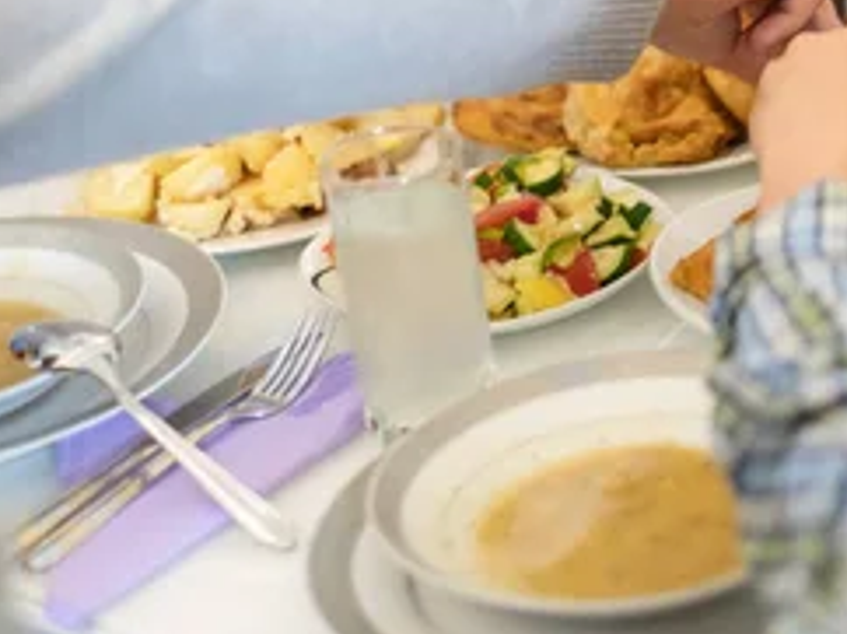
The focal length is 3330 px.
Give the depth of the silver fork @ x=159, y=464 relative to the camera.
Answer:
184 cm
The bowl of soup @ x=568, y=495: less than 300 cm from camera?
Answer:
yes
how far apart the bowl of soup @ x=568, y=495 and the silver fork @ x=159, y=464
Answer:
25 cm
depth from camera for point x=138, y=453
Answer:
185 cm
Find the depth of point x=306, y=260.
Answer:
204 cm
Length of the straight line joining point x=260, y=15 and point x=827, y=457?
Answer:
42 cm
